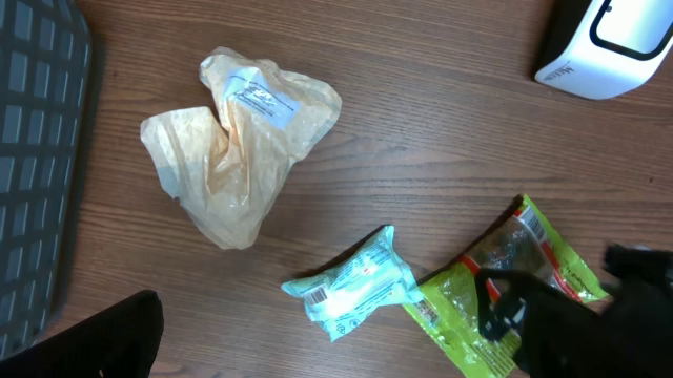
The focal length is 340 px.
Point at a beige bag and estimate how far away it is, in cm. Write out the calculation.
Pixel: (223, 163)
Edges: (182, 205), (276, 66)
Size in the image = √((276 − 182)² + (205 − 66)²) = 168 px
Real size ≈ 15.8 cm
Depth = focal length × real size ÷ size in the image = 340 × 15.8 ÷ 168 = 32.0 cm
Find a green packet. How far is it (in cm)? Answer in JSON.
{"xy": [524, 246], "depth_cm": 36.5}
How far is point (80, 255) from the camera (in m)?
0.36
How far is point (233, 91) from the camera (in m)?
0.30
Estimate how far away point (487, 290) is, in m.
0.32
